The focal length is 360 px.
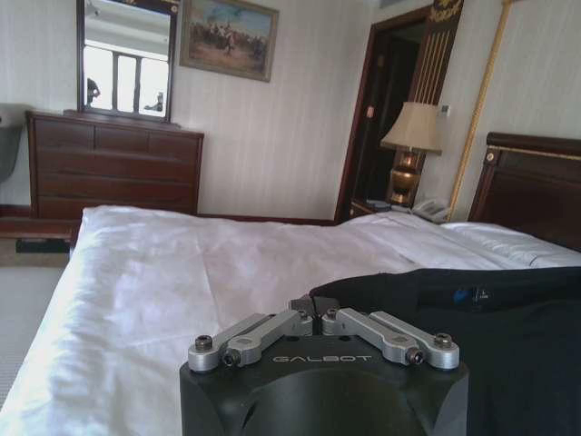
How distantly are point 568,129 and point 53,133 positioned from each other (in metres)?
3.129

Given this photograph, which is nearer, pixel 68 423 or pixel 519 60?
pixel 68 423

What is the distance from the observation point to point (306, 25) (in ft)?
10.871

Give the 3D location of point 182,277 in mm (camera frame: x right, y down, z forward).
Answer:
(-284, 142, 926)

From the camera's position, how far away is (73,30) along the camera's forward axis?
267.7cm

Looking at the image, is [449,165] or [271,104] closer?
[449,165]

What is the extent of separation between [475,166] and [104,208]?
2165 millimetres

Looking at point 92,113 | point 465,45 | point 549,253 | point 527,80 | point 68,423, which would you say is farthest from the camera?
point 92,113

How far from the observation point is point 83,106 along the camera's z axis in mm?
2806

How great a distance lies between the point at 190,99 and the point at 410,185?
6.619 feet

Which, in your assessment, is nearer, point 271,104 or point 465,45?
point 465,45

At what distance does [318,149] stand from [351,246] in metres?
2.413

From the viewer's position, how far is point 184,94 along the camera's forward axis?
10.219ft

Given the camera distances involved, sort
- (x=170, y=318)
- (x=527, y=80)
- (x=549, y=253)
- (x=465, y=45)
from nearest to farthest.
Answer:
1. (x=170, y=318)
2. (x=549, y=253)
3. (x=527, y=80)
4. (x=465, y=45)

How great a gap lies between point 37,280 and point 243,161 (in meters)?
2.489

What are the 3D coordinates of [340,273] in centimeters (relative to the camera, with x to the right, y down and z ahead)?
(15.2, 16.0, 112.3)

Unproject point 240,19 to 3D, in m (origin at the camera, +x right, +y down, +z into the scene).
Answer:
(-0.455, -1.764, 3.081)

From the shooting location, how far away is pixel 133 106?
2.962 metres

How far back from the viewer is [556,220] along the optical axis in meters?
1.834

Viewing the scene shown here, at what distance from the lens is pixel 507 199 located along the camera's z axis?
6.827 feet

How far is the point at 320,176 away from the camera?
383.4 cm

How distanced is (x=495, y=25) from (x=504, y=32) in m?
0.096

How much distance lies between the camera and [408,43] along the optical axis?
343.1cm
